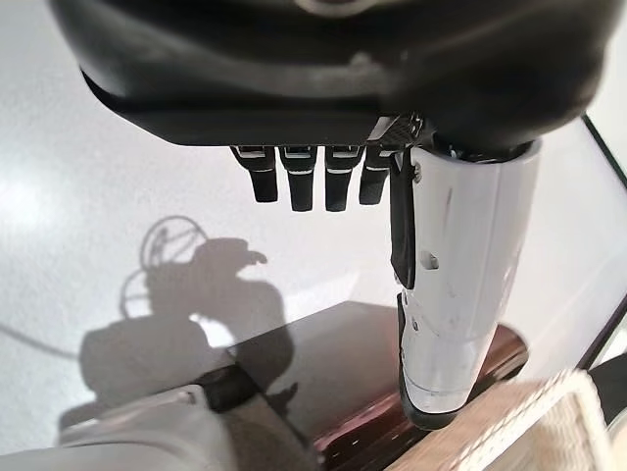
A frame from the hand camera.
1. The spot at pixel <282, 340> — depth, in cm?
53.1 cm or so.
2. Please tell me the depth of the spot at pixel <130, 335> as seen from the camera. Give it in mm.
Roughly 487 mm.
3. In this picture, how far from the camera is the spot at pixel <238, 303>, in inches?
It's roughly 21.5 in from the lens.
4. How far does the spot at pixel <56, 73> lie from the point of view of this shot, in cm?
The camera is 57.5 cm from the spot at pixel <56, 73>.
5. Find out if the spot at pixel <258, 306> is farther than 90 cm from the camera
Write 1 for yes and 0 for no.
0
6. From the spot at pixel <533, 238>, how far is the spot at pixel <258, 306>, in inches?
I'd say 29.3 in.
